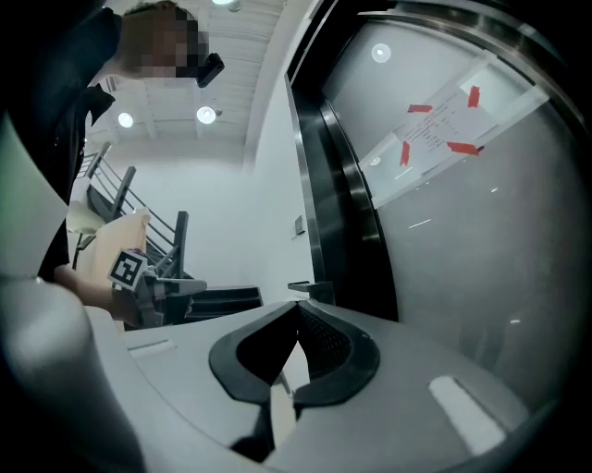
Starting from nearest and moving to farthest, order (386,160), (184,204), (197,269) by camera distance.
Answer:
(386,160), (197,269), (184,204)

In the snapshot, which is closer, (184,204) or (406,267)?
(406,267)

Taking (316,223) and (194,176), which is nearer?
(316,223)

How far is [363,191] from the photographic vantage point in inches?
21.83

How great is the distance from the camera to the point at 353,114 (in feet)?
1.891

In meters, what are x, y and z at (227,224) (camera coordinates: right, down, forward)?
(-1.867, -0.201, 3.475)

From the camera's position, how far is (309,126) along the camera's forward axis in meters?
0.718

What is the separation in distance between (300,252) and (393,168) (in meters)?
0.589

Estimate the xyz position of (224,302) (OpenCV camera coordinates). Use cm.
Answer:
(-106.6, 102.4, 177.6)

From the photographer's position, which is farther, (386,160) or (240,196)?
(240,196)

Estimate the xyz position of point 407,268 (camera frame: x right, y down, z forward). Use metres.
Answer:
(0.369, 0.121, 0.390)

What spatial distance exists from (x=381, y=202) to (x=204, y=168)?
495.0cm

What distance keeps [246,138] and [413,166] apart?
207.47 inches

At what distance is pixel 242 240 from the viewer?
350.0cm

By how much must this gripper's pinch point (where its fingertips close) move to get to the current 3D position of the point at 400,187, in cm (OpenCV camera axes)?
(36.7, -21.0, 30.7)

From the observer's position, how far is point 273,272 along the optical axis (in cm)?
130.6

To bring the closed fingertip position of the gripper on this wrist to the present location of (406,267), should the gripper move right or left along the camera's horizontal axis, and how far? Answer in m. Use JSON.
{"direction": "right", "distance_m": 0.374}

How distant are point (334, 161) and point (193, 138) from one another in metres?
5.961

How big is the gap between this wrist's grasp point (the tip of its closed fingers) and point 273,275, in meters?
1.272

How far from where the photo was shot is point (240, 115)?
362.4cm

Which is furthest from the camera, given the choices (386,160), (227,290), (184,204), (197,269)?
(184,204)

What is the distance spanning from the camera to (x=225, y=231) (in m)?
3.411

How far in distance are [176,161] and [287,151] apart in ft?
15.823

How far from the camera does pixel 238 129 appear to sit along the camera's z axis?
4.144m

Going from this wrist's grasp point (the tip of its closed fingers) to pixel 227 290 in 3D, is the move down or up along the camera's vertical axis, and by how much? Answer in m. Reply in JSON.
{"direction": "down", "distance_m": 0.858}

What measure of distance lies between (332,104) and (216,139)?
5324 mm

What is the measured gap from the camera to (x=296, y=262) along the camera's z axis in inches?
31.70
